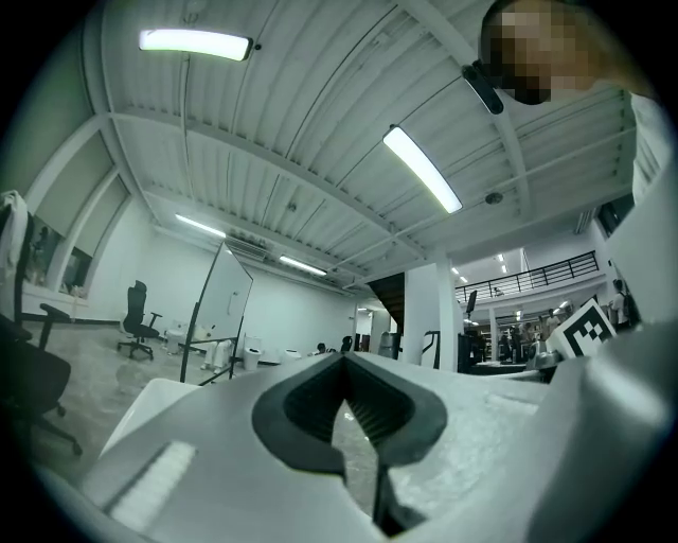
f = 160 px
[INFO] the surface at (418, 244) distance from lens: 2.81 m
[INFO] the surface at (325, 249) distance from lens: 3.51 m
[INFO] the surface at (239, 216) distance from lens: 2.67 m
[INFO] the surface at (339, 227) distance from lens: 2.72 m
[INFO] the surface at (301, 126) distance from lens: 1.24 m
